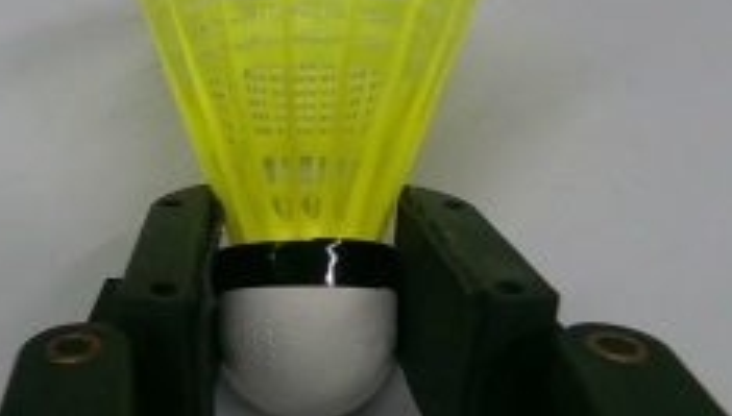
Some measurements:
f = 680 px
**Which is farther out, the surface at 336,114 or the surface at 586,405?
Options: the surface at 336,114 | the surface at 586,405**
the surface at 336,114

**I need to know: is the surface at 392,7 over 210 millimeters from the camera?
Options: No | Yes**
No

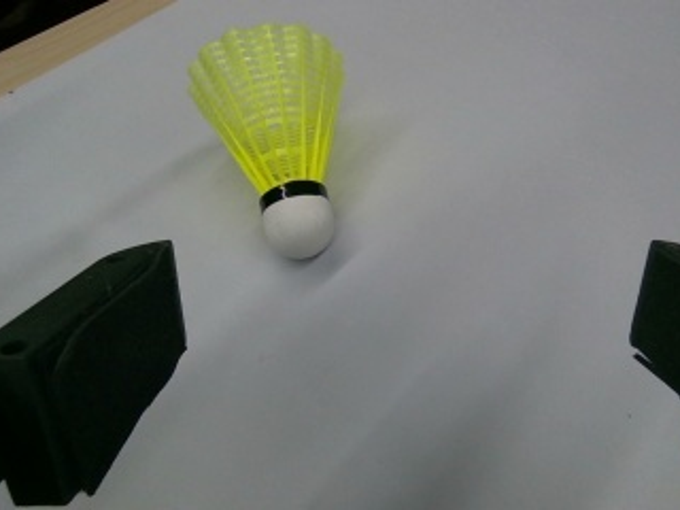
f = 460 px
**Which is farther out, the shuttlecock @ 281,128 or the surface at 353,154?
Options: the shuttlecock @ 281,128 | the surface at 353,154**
the surface at 353,154

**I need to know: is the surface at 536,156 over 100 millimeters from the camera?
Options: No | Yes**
Yes

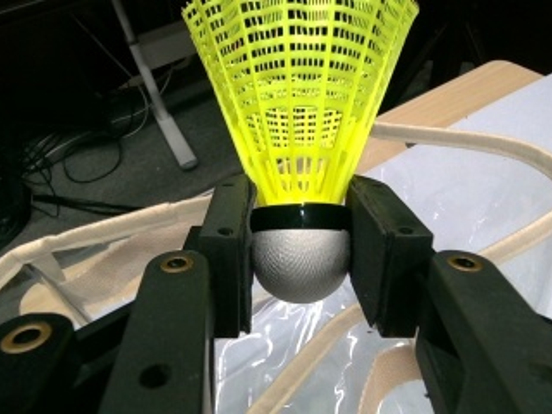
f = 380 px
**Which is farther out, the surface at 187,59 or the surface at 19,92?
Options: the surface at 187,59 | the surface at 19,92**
the surface at 187,59

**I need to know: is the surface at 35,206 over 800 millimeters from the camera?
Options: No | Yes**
Yes

